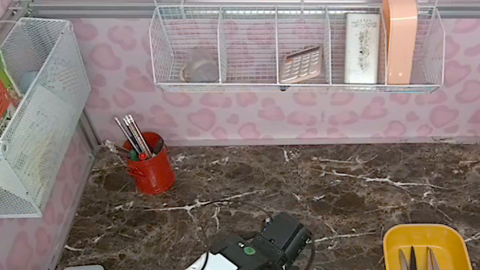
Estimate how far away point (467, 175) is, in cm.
116.5
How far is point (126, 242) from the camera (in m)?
1.053
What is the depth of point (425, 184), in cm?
115.3
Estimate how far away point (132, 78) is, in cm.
112.6
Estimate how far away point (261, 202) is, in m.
1.115
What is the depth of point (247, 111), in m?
1.206
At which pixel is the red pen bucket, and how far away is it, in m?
(155, 175), 1.152 m
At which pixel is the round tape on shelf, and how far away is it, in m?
(198, 70), 0.952 m
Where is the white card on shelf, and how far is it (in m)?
(361, 46), 0.944 m
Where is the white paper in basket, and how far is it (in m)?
(45, 120), 0.877 m
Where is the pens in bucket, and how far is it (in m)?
(140, 149), 1.102 m
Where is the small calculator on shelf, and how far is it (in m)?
(304, 64), 0.957 m
